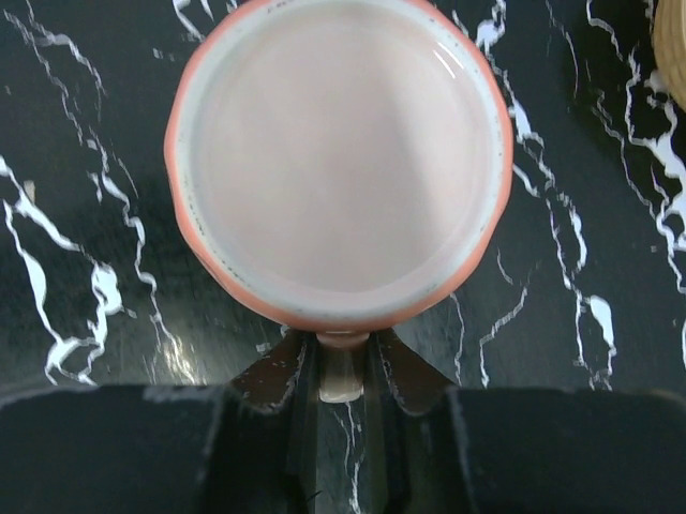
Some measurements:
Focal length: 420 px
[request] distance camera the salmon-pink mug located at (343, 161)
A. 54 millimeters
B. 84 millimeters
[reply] B. 84 millimeters
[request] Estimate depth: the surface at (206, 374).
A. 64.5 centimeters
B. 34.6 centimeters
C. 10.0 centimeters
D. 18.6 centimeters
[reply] D. 18.6 centimeters
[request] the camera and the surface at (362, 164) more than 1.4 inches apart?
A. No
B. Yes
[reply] B. Yes
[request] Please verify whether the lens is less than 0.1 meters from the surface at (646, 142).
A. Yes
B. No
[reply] B. No
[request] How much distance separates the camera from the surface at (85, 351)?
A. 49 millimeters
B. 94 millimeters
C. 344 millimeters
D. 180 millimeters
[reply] D. 180 millimeters
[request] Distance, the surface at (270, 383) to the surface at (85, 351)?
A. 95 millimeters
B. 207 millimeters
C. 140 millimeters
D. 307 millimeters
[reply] C. 140 millimeters
